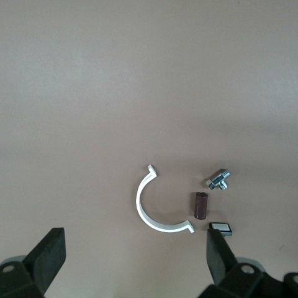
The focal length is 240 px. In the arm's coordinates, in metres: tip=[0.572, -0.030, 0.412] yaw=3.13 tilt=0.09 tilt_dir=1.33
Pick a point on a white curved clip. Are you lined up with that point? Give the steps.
White curved clip: pixel (140, 201)
Where the gripper would land: (150, 146)
Gap right in the picture ≈ -0.029 m
Gap up in the picture ≈ -0.140 m
Picture right, in the arm's axes = (cos(yaw), sin(yaw)) = (cos(3.13), sin(3.13)) = (-1.000, 0.012)
Picture up, in the arm's axes = (-sin(yaw), cos(yaw)) = (-0.012, -1.000)
Move = gap right × picture right + gap up × picture up = -0.029 × (-1.000, 0.012) + (-0.140) × (-0.012, -1.000) = (0.031, 0.140) m
Target = tip + move = (0.572, -0.030) + (0.031, 0.140) = (0.603, 0.110) m
Length of the move = √(0.031² + 0.140²) = 0.143 m
Lined up (within 0.02 m)? 0.143 ≥ 0.02, so no
